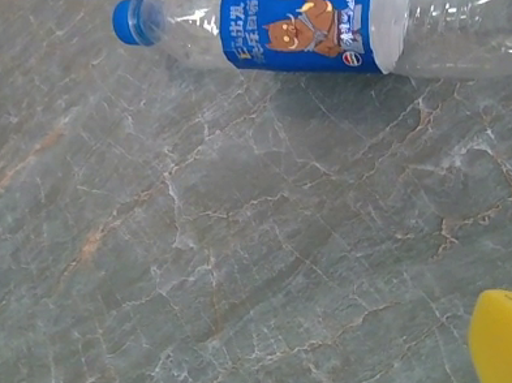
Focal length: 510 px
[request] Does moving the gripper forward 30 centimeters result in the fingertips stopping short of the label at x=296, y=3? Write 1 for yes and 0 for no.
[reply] 0
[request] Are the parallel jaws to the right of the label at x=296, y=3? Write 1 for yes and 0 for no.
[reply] 0
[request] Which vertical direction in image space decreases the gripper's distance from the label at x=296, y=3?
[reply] Up
